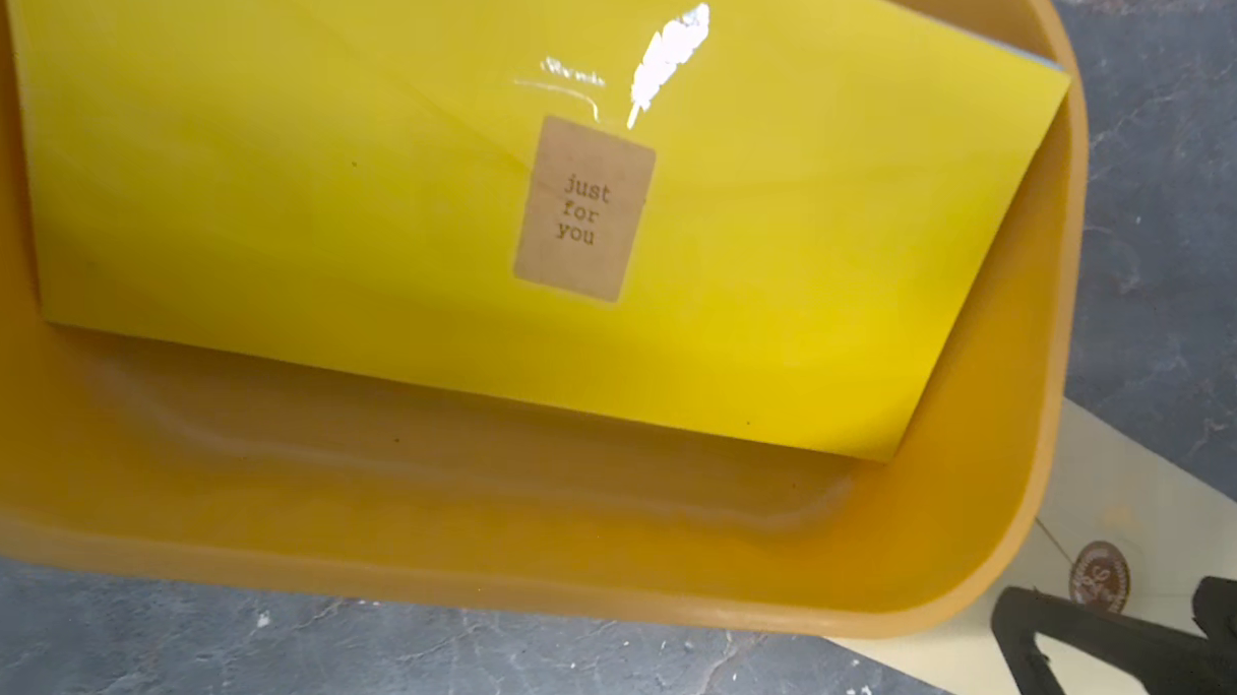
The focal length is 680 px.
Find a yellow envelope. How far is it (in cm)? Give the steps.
Position in the image: (448, 127)
Edges: (11, 22), (1013, 193)
Size in pixels = sqrt((1013 - 11)^2 + (193 - 22)^2) = 1016 px
Actual size: about 21.4 cm
Depth = focal length * actual size / size in pixels = 680 * 21.4 / 1016 = 14.3 cm
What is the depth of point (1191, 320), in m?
0.276
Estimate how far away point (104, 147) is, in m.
0.135
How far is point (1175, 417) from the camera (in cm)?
27.3
